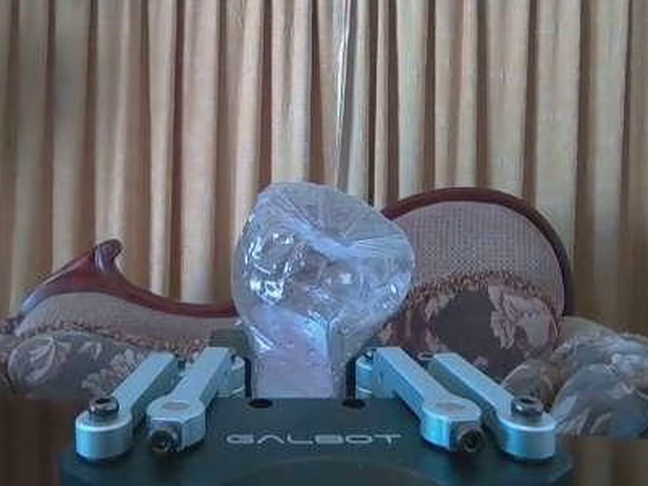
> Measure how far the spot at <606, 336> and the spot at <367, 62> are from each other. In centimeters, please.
~132.0 centimeters
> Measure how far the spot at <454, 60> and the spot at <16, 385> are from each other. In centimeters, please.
~187.0 centimeters
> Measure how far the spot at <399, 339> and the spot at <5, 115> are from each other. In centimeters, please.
~184.6 centimeters
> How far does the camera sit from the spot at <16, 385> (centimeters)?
~161.4 centimeters
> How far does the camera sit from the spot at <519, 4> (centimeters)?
~240.3 centimeters
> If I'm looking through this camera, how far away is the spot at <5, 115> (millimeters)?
~2426 millimeters
